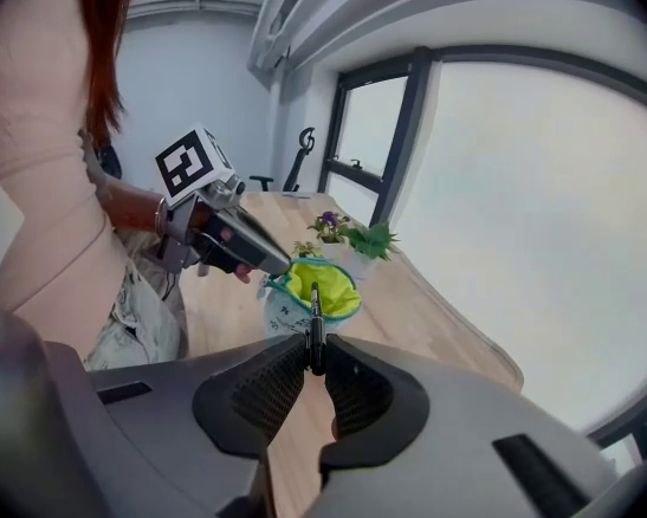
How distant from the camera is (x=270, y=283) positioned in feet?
0.69

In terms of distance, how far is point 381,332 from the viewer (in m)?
0.40

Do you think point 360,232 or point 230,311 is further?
point 360,232

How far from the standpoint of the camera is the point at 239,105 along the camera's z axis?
1.72 meters

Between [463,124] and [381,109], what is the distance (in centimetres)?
63.9

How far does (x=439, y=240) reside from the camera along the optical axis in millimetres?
888

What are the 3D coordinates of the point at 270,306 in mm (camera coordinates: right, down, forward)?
(-70, 64, 227)

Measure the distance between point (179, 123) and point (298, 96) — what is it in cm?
157.3

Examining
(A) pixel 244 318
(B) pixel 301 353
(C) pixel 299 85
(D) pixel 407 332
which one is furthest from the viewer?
(C) pixel 299 85

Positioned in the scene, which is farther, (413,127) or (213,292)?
(413,127)

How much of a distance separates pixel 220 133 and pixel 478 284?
2974mm

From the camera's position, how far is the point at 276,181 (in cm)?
226.6

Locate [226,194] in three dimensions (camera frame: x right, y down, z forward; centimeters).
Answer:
(-10.7, -7.0, 17.3)

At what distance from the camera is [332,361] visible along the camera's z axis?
0.327ft

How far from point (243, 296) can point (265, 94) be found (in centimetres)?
272.4

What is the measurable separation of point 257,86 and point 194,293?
2.73 metres

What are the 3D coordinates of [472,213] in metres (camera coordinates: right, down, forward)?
(0.713, -0.207, 0.698)

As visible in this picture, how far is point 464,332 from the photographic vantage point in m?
0.42

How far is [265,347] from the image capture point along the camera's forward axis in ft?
0.29

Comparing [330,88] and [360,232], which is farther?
[330,88]

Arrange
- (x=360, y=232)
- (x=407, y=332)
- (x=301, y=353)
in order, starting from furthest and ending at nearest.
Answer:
(x=360, y=232)
(x=407, y=332)
(x=301, y=353)

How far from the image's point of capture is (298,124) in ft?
5.13

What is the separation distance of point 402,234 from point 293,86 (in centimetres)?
212.3
